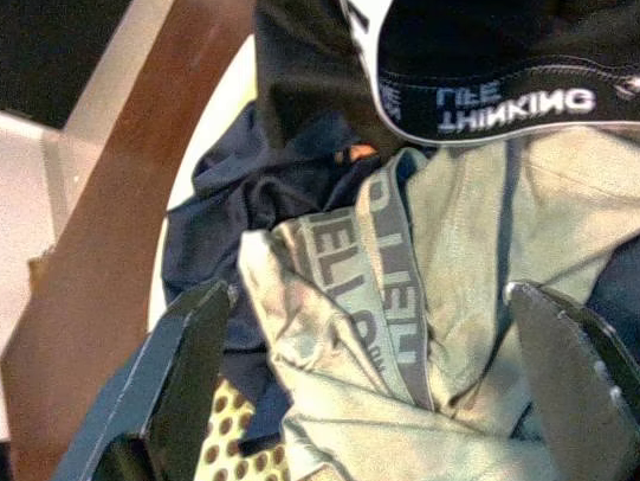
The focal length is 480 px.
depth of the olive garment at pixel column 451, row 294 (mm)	201
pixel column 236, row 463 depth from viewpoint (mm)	243
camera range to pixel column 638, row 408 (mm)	67
